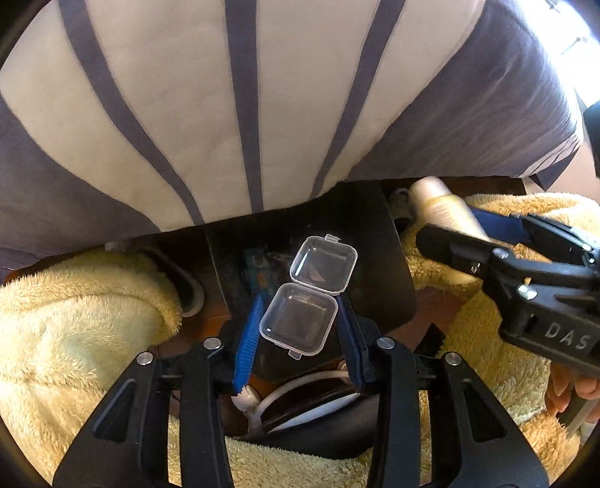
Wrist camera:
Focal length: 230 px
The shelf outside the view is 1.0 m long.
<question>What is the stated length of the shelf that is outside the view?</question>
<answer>1.0 m</answer>
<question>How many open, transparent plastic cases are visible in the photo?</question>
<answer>One</answer>
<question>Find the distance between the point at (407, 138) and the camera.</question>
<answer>14.4 cm</answer>
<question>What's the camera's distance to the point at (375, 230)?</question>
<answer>24.0 cm</answer>
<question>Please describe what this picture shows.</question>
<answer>A black gripper with blue pads is positioned around an open, clear plastic case above a dark container, with yellow fluffy fabric and a striped cushion nearby and a second gripper at the right.</answer>
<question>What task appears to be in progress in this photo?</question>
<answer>Handling a small plastic case</answer>
